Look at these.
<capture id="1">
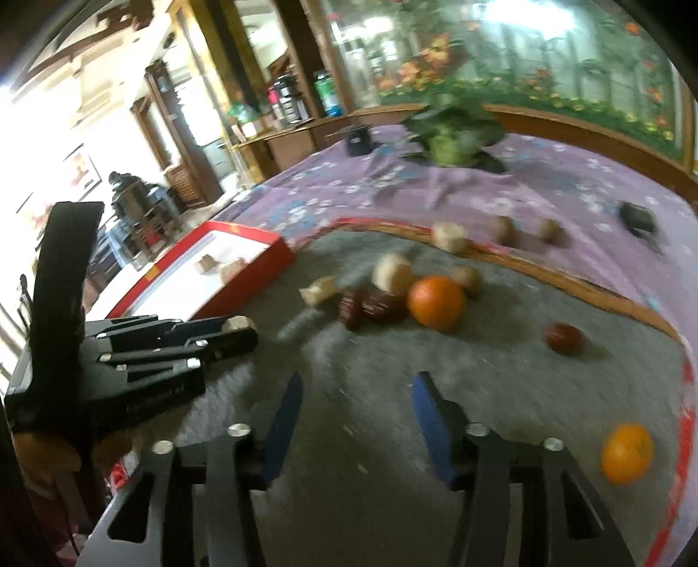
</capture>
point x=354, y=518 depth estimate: 108mm
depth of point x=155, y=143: 2889mm
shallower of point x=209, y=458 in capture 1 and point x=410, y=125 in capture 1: point x=209, y=458 in capture 1
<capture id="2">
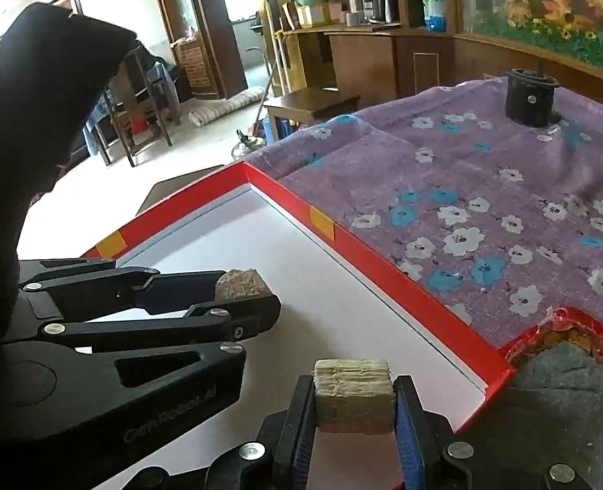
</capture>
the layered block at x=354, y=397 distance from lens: 102mm
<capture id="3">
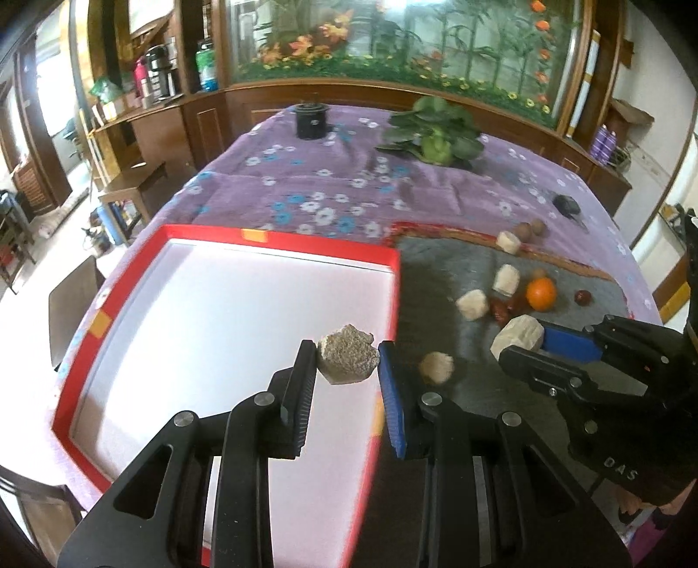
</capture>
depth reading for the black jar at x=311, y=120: 421mm
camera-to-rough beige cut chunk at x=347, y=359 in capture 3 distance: 111mm
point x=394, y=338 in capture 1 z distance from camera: 178mm
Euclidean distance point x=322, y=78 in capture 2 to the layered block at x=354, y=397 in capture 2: 2178mm
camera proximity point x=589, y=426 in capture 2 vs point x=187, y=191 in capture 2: point x=589, y=426 in capture 2
